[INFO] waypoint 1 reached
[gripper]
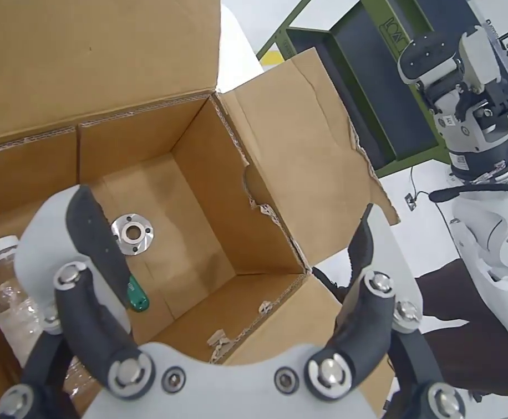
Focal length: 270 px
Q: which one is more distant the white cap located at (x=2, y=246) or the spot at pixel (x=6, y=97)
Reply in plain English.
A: Comparing the white cap located at (x=2, y=246) with the spot at pixel (x=6, y=97), the object at greater depth is the white cap located at (x=2, y=246).
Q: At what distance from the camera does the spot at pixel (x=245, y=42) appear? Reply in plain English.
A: The spot at pixel (x=245, y=42) lies at roughly 59.1 cm from the camera.
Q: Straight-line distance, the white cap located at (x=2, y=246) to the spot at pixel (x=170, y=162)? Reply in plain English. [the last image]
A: As the crow flies, the white cap located at (x=2, y=246) to the spot at pixel (x=170, y=162) is 23.4 cm.
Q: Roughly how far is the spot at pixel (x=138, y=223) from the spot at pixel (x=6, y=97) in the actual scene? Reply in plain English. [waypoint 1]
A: Taking depth into account, the spot at pixel (x=138, y=223) and the spot at pixel (x=6, y=97) are 21.0 cm apart.
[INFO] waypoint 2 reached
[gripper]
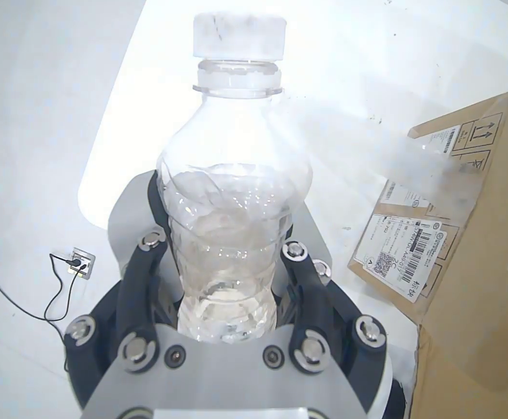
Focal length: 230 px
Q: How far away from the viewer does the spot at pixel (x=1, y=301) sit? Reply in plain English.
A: The camera is separated from the spot at pixel (x=1, y=301) by 93.8 cm.
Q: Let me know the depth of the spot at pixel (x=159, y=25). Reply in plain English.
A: The z-distance from the camera to the spot at pixel (x=159, y=25) is 32.7 cm.
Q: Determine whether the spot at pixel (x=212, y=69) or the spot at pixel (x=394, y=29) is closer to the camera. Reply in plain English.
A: Comparing the spot at pixel (x=212, y=69) and the spot at pixel (x=394, y=29), the smaller distance from the camera belongs to the spot at pixel (x=212, y=69).
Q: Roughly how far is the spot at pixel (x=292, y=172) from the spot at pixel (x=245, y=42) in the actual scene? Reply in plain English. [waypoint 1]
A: Measured point to point, the spot at pixel (x=292, y=172) and the spot at pixel (x=245, y=42) are 45.0 cm apart.
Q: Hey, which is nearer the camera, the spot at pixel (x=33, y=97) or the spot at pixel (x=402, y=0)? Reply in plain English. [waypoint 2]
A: Looking at the spot at pixel (x=33, y=97) and the spot at pixel (x=402, y=0), what sits nearer the lens is the spot at pixel (x=402, y=0).
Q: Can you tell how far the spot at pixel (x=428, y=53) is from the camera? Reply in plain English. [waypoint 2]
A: The range from the camera to the spot at pixel (x=428, y=53) is 34.9 cm.
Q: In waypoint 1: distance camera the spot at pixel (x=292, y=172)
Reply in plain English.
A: The camera sees the spot at pixel (x=292, y=172) at a depth of 31.2 cm.
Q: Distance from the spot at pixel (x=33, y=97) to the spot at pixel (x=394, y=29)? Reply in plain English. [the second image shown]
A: Taking depth into account, the spot at pixel (x=394, y=29) and the spot at pixel (x=33, y=97) are 135.9 cm apart.
